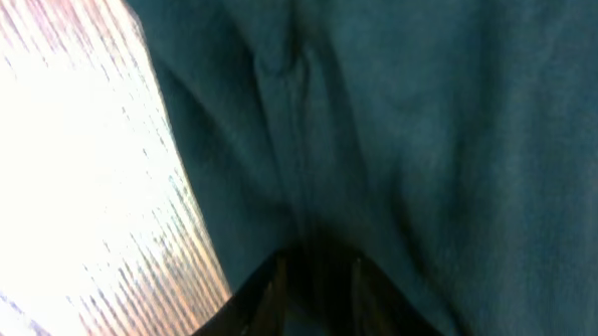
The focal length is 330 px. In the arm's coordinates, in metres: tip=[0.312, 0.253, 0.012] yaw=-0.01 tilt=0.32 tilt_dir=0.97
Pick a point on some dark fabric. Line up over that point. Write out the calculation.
Dark fabric: pixel (404, 108)
Going straight down, the gripper lands at: (311, 256)
Gap right in the image ≈ 0.031 m
Gap up in the image ≈ 0.047 m
Image right, in the arm's axes = (cos(yaw), sin(yaw)) = (cos(-0.01), sin(-0.01)) = (1.000, -0.010)
Image up, in the arm's axes = (-sin(yaw), cos(yaw)) = (0.010, 1.000)
Move = gap right * image right + gap up * image up = 0.031 * (1.000, -0.010) + 0.047 * (0.010, 1.000) = (0.031, 0.047) m
New position = tip + move = (0.312, 0.253) + (0.031, 0.047) = (0.343, 0.300) m
Length of the move = sqrt(0.031^2 + 0.047^2) = 0.056 m
Lined up before moving (within 0.02 m)? 0.056 >= 0.02, so no
